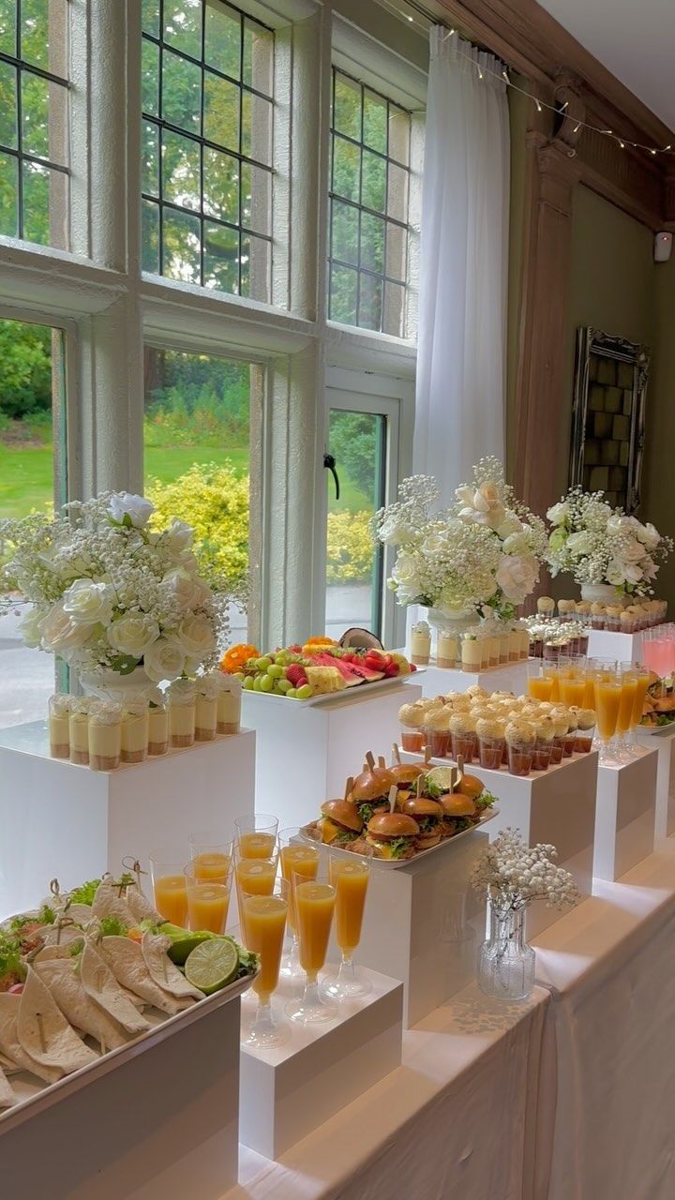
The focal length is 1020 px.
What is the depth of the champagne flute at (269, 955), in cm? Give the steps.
Edges: (263, 896), (263, 1046)
True span ≈ 19.3 cm
Span in the image = 1046 - 896 = 150 px
Depth = focal length * true span / span in the image = 1020 * 19.3 / 150 = 131.2 cm
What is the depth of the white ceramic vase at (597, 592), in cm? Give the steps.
Edges: (580, 591), (619, 596)
True span ≈ 15.1 cm
Span in the image = sqrt((619 - 580)^2 + (596 - 591)^2) = 39 px
Depth = focal length * true span / span in the image = 1020 * 15.1 / 39 = 394.9 cm
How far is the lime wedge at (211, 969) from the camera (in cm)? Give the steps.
Edges: (234, 941), (191, 984)
True span ≈ 7.0 cm
Span in the image = sqrt((234 - 191)^2 + (984 - 941)^2) = 61 px
Depth = focal length * true span / span in the image = 1020 * 7.0 / 61 = 117.0 cm
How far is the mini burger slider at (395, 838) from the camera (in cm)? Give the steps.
Edges: (366, 833), (419, 833)
True span ≈ 8.2 cm
Span in the image = 419 - 366 = 53 px
Depth = focal length * true span / span in the image = 1020 * 8.2 / 53 = 157.8 cm
